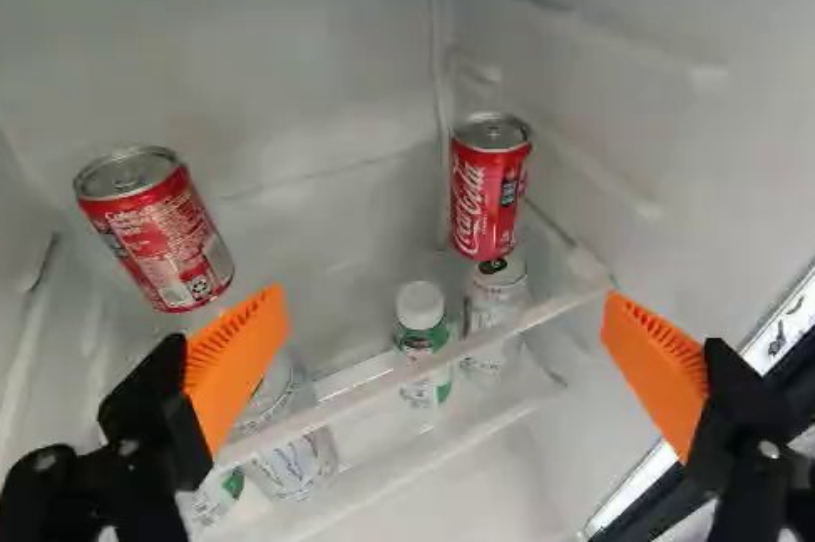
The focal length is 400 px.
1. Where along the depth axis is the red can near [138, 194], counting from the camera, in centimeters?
22.1 cm.
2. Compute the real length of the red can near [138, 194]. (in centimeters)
It comes to about 11.0 cm.
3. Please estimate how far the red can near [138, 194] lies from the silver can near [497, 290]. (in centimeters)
About 24.8 cm apart.
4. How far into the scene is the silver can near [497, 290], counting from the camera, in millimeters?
Around 325 mm.
